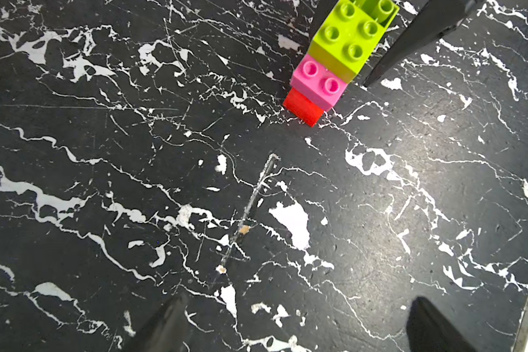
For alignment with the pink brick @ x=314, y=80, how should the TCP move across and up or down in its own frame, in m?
0.009m to the right; 0.036m up
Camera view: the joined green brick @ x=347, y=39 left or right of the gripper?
right
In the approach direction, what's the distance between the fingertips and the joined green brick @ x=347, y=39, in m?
0.114m
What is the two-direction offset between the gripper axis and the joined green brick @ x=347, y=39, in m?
0.027m to the right; 0.060m up
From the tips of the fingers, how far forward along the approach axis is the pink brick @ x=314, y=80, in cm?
12.3cm
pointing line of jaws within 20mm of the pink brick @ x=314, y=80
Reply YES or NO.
NO
